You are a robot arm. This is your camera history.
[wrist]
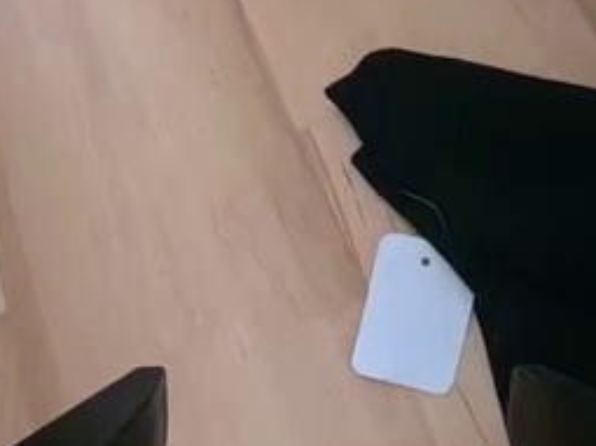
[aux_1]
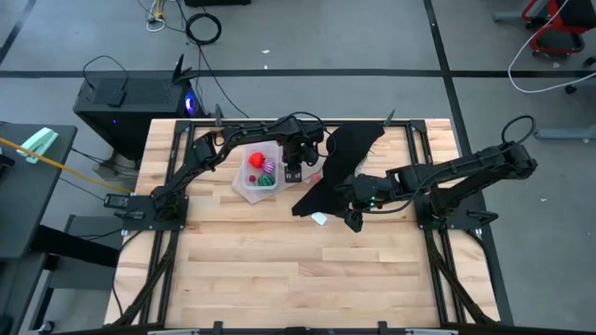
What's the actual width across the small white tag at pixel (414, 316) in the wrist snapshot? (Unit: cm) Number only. 3.8
